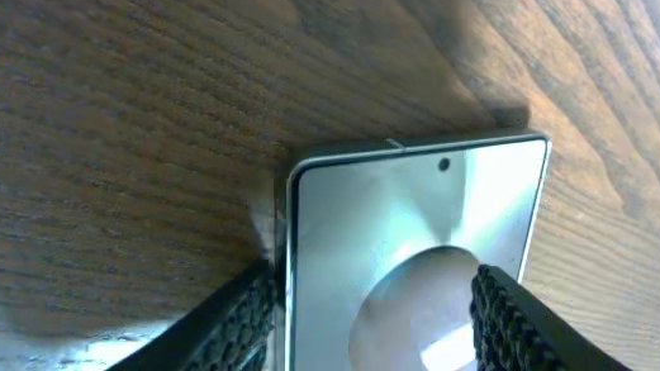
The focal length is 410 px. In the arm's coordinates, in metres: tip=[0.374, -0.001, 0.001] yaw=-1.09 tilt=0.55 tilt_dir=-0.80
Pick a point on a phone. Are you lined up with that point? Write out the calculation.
Phone: pixel (408, 200)
Where the gripper would land: (356, 275)
Offset right in the picture ≈ 0.014 m
Offset up in the picture ≈ 0.018 m
Picture right, in the arm's axes = (cos(yaw), sin(yaw)) = (cos(-1.09), sin(-1.09)) = (0.462, -0.887)
Picture up, in the arm's axes = (-sin(yaw), cos(yaw)) = (0.887, 0.462)
Move = offset right · picture right + offset up · picture up = 0.014 · (0.462, -0.887) + 0.018 · (0.887, 0.462) = (0.022, -0.004) m
New position = tip + move = (0.374, -0.001) + (0.022, -0.004) = (0.396, -0.005) m
Distance to move = √(0.022² + (-0.004)²) = 0.022 m
Lined up (within 0.02 m)? 0.022 ≥ 0.02, so no
